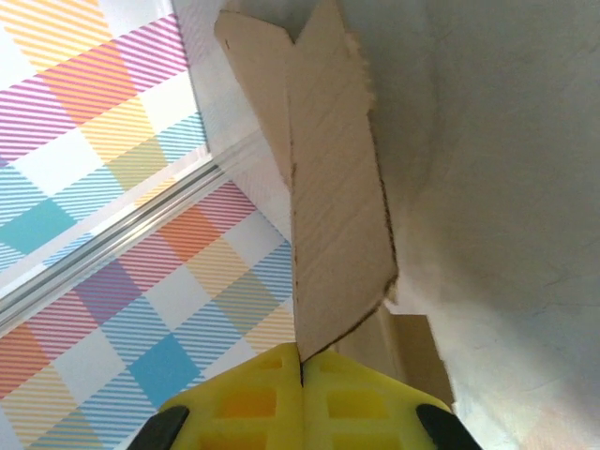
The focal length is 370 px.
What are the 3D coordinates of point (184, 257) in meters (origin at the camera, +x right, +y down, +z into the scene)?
(-0.208, 0.058, 0.687)

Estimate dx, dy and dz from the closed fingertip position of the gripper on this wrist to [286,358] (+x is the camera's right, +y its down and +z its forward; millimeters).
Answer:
(-4, -6, -11)

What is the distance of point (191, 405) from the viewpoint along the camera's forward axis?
0.06 m

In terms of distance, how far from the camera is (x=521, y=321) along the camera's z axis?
28.7 cm

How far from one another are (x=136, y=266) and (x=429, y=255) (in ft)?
1.77

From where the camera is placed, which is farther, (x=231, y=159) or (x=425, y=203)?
(x=231, y=159)

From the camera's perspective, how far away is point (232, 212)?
73.0 centimetres

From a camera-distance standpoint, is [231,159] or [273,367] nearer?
[273,367]

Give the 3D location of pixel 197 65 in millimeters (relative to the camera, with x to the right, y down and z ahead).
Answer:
(-129, -211, 479)

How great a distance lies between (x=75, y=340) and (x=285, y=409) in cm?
68.6

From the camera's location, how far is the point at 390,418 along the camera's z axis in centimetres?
6.0

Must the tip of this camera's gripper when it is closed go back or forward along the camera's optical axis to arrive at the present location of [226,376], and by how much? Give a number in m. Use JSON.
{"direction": "back", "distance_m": 0.019}

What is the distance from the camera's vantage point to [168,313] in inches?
25.44

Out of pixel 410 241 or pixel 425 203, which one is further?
pixel 410 241

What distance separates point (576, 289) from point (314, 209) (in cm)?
22.1

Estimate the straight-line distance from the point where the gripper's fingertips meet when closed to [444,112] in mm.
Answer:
189

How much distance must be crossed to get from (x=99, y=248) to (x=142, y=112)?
0.28m

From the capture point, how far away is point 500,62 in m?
0.18

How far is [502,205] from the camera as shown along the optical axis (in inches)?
9.13

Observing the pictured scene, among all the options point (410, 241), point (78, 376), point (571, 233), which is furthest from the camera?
point (78, 376)

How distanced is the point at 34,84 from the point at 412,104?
0.39 metres

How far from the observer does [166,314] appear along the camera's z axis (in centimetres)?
64.5

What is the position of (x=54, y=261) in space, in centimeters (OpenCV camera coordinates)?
(-41.6, 6.0, 63.1)

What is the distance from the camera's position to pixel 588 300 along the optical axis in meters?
0.23

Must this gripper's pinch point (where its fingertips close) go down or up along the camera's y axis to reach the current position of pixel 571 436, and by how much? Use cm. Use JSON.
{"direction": "down", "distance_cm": 15.5}

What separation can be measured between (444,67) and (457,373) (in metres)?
0.37

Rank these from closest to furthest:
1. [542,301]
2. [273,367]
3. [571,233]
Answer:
1. [273,367]
2. [571,233]
3. [542,301]
